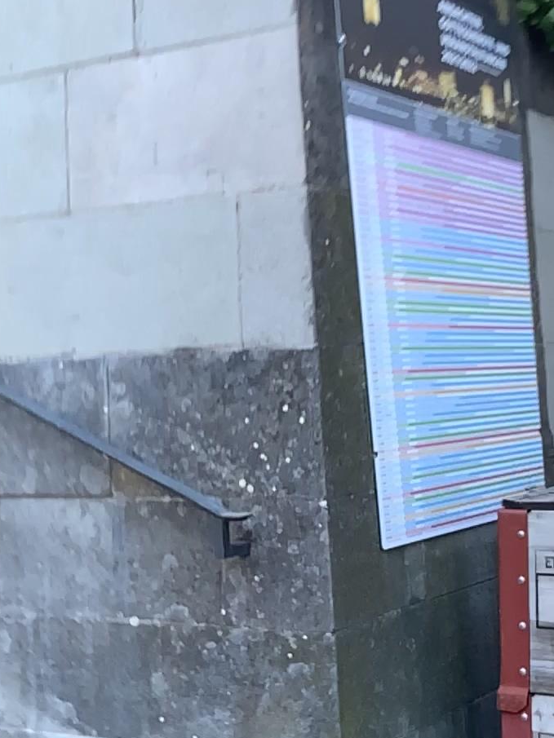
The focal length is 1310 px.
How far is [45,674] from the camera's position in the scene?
2.96 meters

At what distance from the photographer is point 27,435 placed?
9.87 feet

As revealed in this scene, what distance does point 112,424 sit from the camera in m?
2.89

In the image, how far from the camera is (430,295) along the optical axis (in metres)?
3.04

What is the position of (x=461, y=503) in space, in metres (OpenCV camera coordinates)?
(0.43, 0.31, 3.01)

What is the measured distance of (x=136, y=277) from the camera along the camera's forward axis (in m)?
2.86

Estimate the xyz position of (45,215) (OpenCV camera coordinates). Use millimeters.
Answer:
(-520, -340, 3001)

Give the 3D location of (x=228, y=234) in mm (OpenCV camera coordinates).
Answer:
(-99, -275, 2745)

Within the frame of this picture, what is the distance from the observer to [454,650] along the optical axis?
113 inches

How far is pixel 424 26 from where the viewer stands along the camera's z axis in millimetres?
3114

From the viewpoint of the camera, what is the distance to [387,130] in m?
2.96

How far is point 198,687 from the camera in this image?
9.04 ft
